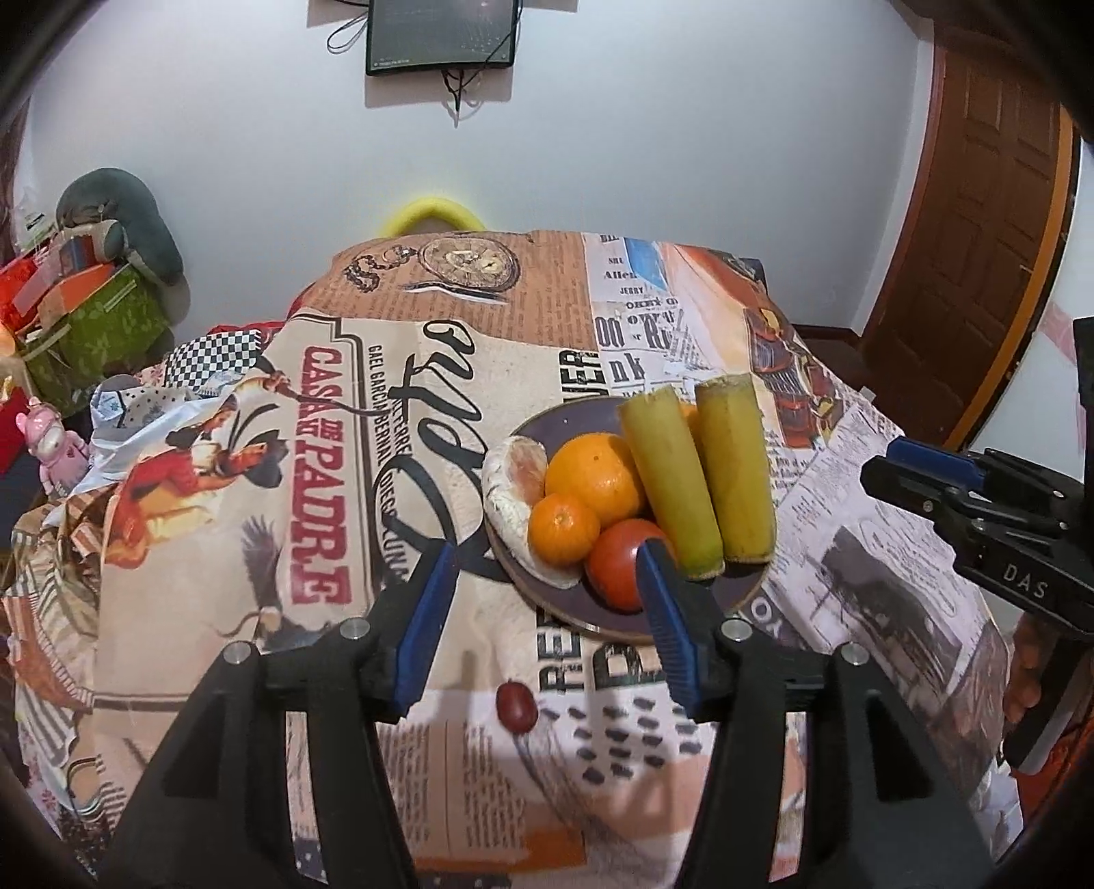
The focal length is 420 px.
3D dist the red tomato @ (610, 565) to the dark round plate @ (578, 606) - 3.3 centimeters
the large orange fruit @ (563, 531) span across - 3.5 centimeters
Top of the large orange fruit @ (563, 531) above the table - 5.1 centimeters
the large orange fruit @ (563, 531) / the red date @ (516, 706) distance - 9.1 centimeters
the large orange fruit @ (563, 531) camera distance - 20.6 centimeters
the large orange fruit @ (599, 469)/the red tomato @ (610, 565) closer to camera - the red tomato
